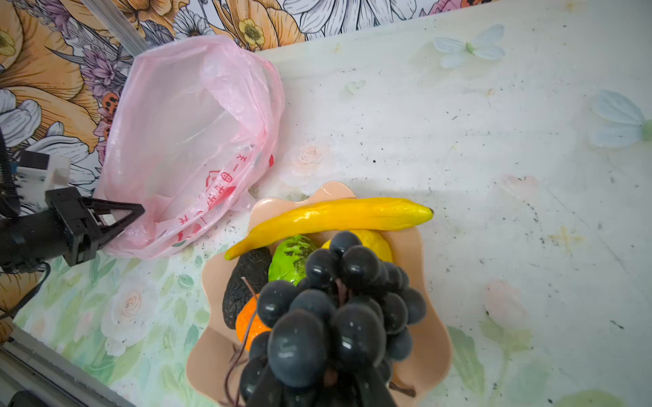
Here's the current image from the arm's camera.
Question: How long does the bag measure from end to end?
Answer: about 0.337 meters

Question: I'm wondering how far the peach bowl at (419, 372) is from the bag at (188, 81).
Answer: about 0.495 meters

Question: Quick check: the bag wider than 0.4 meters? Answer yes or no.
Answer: no

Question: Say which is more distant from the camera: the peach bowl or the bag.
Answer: the bag

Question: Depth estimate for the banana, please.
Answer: about 0.202 meters

